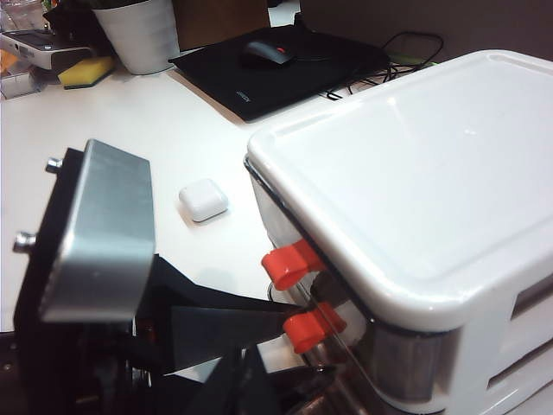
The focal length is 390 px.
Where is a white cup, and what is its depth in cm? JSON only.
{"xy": [139, 29], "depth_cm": 78.7}
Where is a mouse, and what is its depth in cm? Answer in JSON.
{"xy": [269, 54], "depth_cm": 68.6}
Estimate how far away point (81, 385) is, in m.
0.14
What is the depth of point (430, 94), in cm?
21.4
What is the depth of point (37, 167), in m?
0.57
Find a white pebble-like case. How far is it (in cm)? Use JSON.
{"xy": [205, 199], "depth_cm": 40.9}
